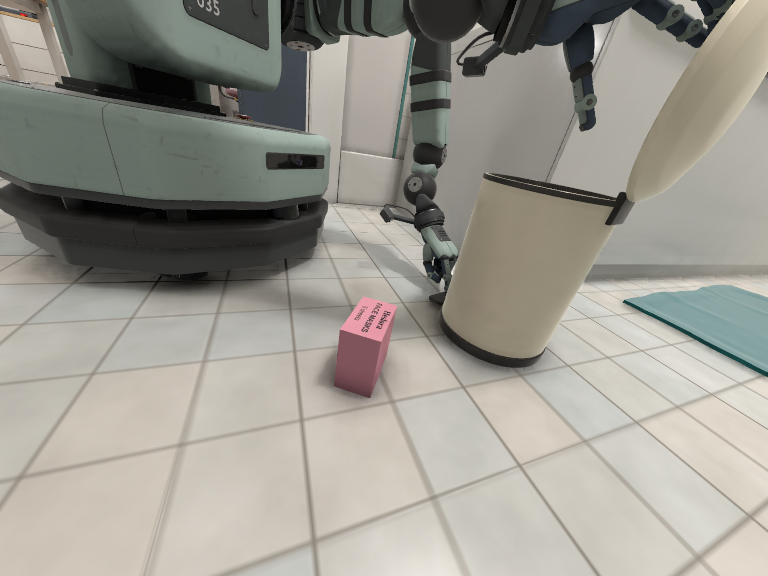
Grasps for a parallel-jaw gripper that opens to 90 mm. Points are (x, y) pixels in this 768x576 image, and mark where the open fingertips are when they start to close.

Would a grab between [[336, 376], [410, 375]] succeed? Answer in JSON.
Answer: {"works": false, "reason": "slips"}

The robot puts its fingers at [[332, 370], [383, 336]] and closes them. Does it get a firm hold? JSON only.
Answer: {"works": false, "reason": "finger_hits_object"}

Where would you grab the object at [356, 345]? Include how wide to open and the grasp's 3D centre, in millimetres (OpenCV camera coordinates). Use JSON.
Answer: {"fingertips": [[336, 326], [401, 351]], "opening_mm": 84, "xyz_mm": [-19, 59, 315]}

